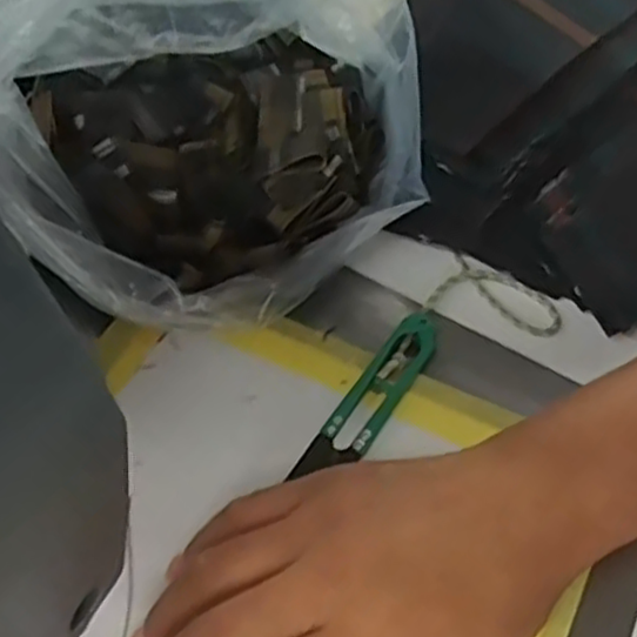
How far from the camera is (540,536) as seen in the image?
26.2cm

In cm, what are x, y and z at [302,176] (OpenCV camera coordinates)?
(-0.7, -6.1, 35.6)

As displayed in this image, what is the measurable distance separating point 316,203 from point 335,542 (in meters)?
0.153

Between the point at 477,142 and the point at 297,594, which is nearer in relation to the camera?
the point at 297,594

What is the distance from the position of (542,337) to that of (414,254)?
74 mm

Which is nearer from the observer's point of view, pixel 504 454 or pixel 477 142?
pixel 504 454

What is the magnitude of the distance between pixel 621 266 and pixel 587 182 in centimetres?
4.2

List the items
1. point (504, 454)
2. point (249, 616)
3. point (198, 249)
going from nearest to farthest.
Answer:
1. point (249, 616)
2. point (504, 454)
3. point (198, 249)

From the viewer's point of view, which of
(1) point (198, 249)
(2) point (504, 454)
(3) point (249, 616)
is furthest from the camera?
(1) point (198, 249)

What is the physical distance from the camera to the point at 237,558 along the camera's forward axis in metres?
0.265

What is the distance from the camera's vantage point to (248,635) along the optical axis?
248 millimetres

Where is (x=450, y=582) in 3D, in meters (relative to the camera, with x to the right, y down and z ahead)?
(0.043, 0.085, 0.255)

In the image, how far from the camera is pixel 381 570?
25.4 cm

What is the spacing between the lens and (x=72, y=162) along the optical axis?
1.160ft

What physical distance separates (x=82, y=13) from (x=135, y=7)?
0.066 feet

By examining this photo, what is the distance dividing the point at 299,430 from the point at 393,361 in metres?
0.050

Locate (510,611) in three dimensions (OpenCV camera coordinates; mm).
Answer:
(63, 96, 258)

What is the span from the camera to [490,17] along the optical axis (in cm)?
37.8

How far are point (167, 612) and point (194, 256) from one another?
0.474 ft

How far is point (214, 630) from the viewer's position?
0.822 ft

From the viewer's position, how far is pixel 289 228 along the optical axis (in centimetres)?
34.9

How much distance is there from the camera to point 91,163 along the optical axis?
1.150 feet
